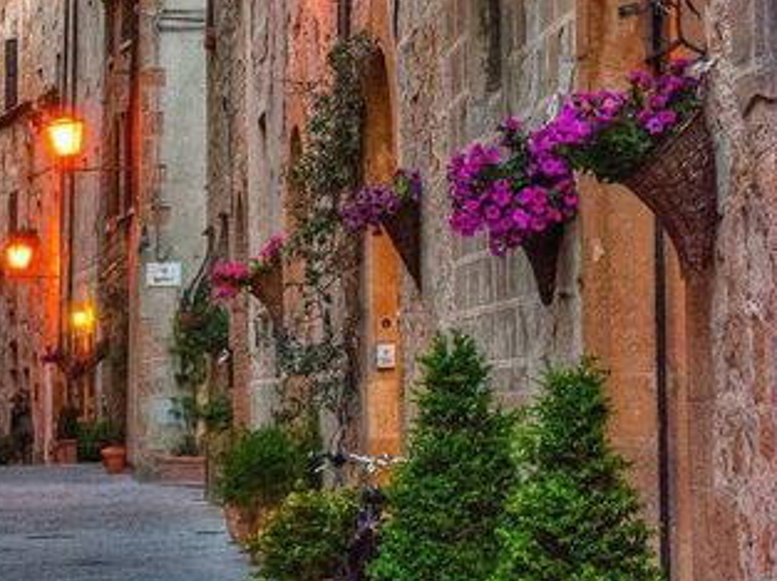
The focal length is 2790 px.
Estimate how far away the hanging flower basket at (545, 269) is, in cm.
945.3
